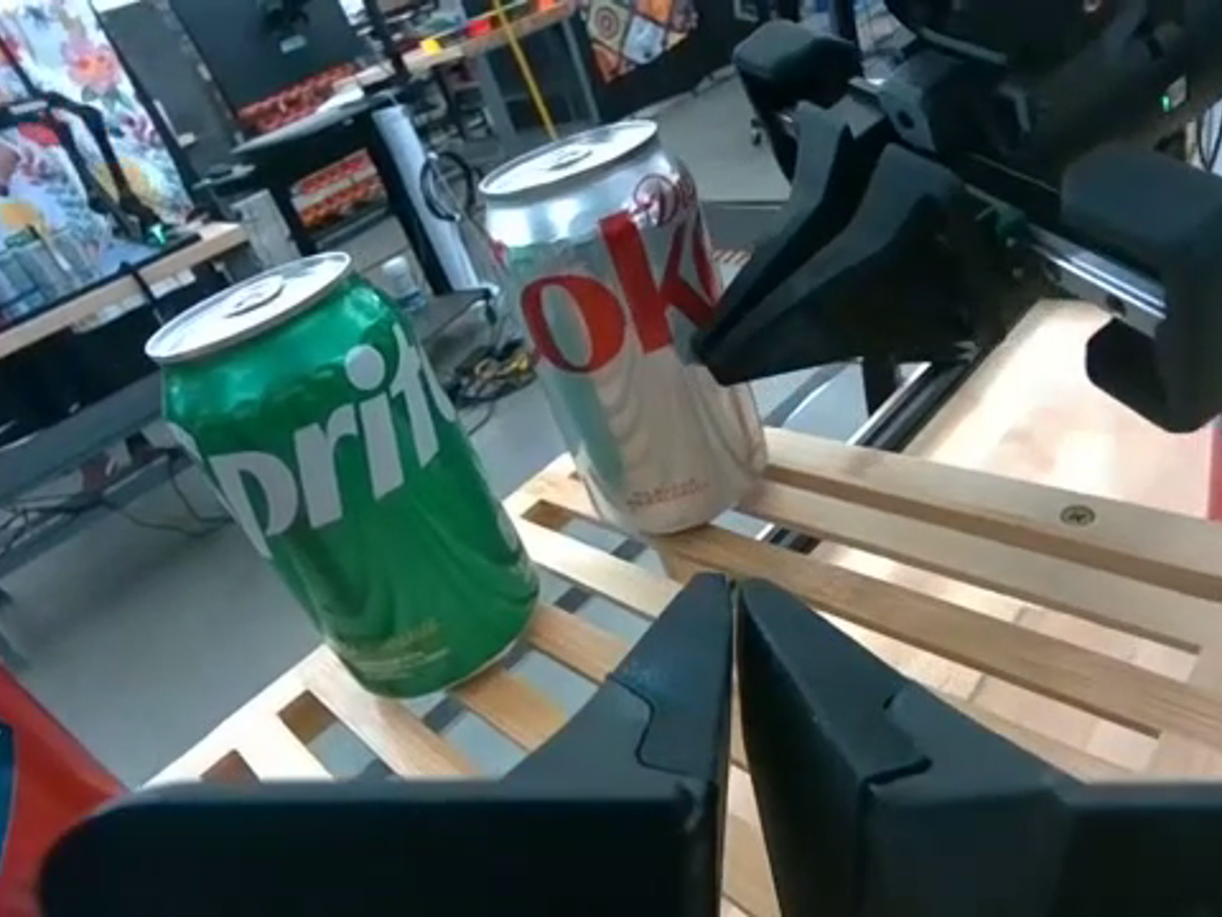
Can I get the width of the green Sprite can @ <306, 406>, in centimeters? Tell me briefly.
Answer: Around 6.0 centimeters across.
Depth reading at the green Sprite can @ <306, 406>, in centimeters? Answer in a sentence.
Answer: That's 19.4 centimeters.
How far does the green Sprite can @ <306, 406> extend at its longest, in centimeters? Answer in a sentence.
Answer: My estimate is 12.2 centimeters.
